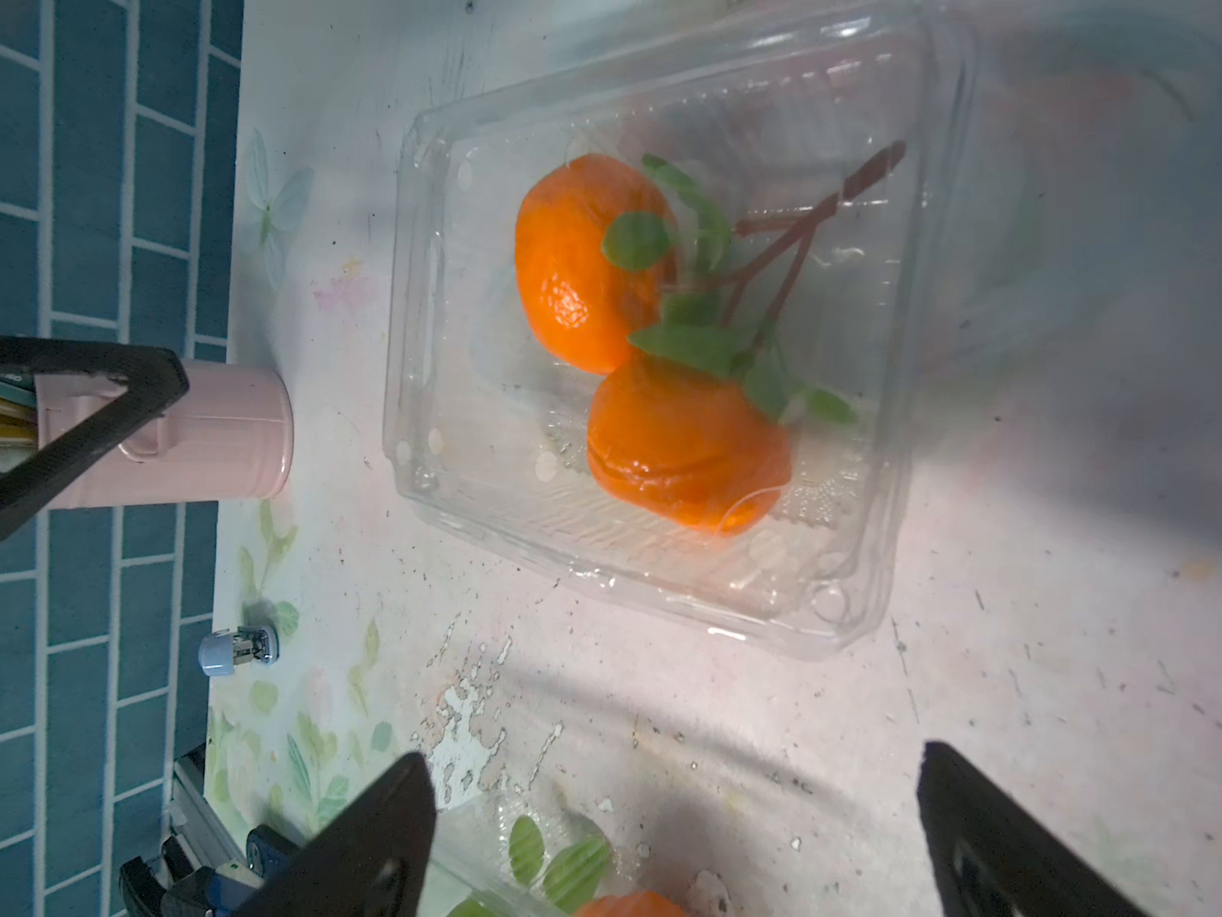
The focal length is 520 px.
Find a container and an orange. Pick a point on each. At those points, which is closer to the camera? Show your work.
Container: pixel (770, 100), depth ~ 18.2 cm
Orange: pixel (586, 300), depth ~ 15.2 cm
Compare the depths: 15.2 < 18.2
Closer to the camera: orange
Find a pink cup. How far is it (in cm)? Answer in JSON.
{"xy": [214, 450], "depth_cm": 33.5}
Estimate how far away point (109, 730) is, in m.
0.469
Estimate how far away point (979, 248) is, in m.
0.151
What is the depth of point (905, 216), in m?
0.161
